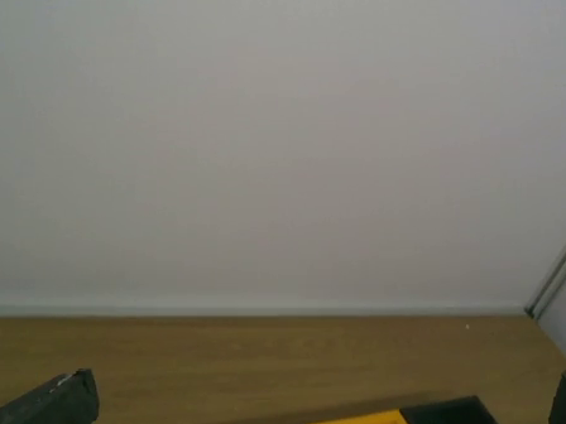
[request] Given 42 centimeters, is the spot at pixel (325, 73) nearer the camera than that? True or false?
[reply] false
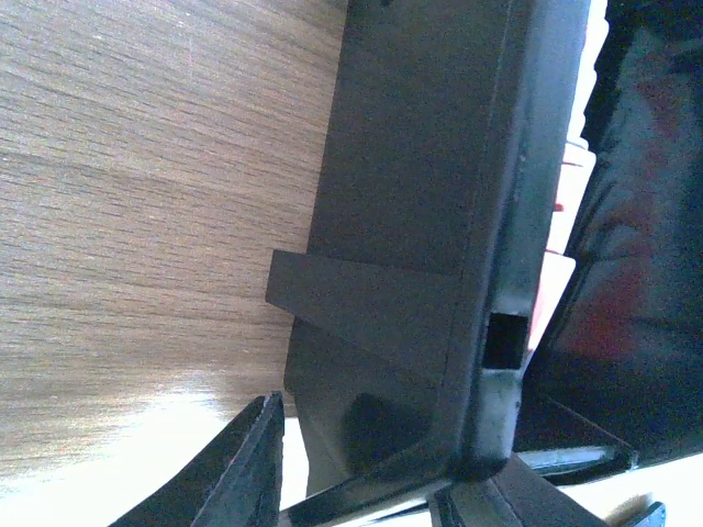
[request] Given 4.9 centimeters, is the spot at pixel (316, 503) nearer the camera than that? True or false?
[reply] false
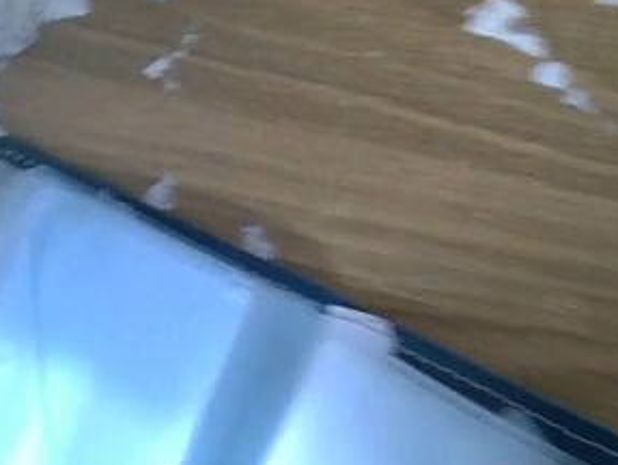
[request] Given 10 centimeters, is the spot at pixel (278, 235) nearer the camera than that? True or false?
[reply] false
